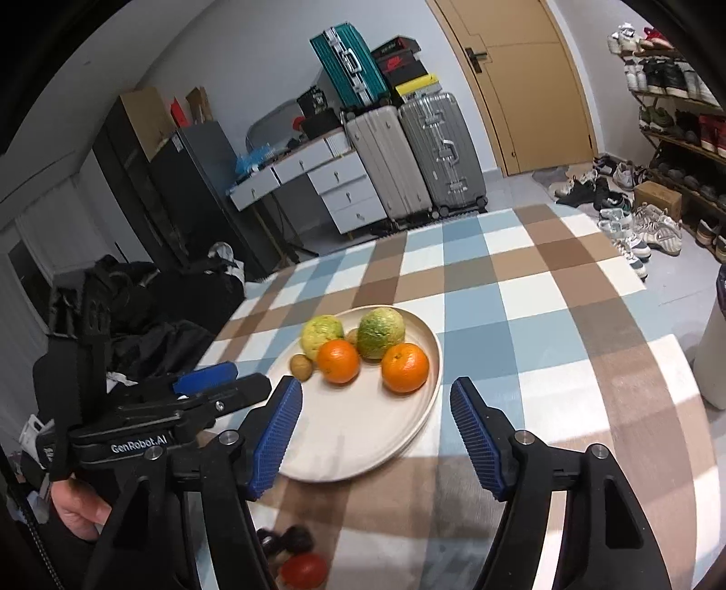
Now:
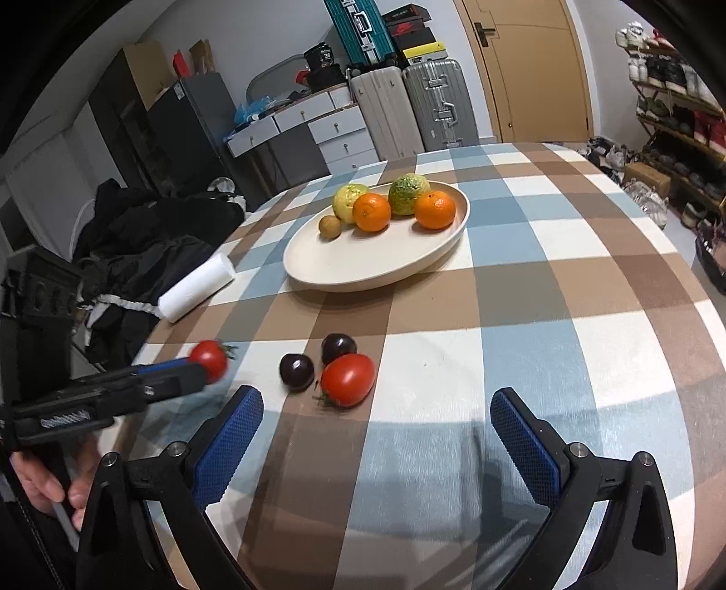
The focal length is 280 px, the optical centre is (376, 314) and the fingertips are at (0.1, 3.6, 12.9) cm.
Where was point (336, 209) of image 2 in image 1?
[305, 349]
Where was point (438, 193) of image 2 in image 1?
[407, 348]
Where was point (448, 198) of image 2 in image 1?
[419, 349]
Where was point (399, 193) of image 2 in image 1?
[365, 340]
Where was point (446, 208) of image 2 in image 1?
[415, 370]
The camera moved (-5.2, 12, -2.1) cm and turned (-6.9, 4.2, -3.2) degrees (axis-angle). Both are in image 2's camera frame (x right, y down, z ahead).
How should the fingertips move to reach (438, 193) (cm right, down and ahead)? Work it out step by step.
Same point in image 1: (407, 348)
Lens distortion: too large to triangulate
Depth by eye: about 24.7 cm
Right of the camera: about 6.0 cm
Down from the camera: about -11.6 cm
Offset = (right, down, depth) - fingertips = (6.0, -11.6, 24.7) - (0.1, 3.6, 12.9) = (5.9, -15.2, 11.8) cm
Between the fingers? no
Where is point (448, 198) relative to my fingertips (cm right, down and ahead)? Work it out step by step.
Same point in image 1: (419, 349)
Lens distortion: too large to triangulate
Depth by eye: about 24.4 cm
Right of the camera: about 6.9 cm
Down from the camera: about -11.1 cm
Offset = (right, down, depth) - fingertips = (6.9, -11.1, 24.4) - (0.1, 3.6, 12.9) = (6.8, -14.7, 11.5) cm
Between the fingers? no
